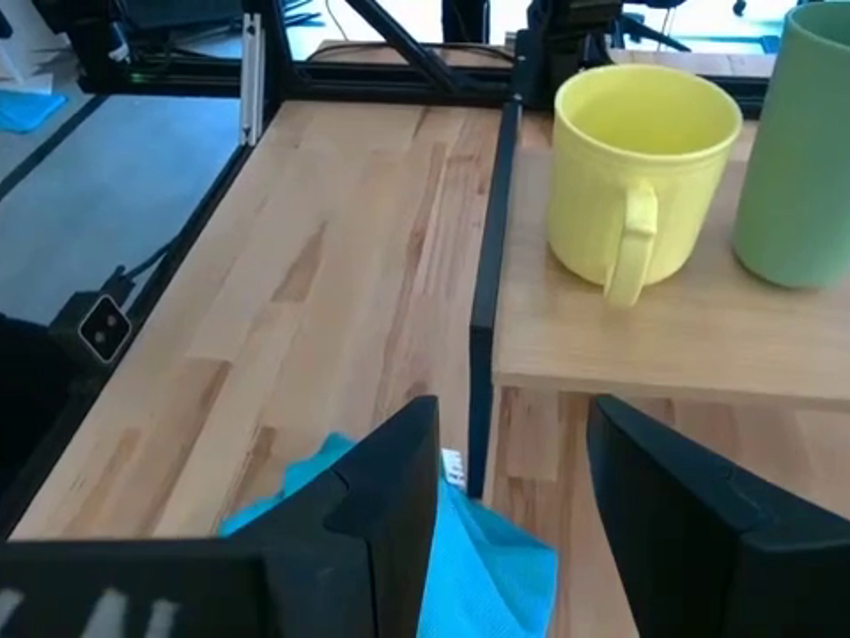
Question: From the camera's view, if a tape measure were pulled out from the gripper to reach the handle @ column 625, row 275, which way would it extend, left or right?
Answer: right

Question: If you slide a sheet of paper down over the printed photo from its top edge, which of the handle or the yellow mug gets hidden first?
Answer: the yellow mug

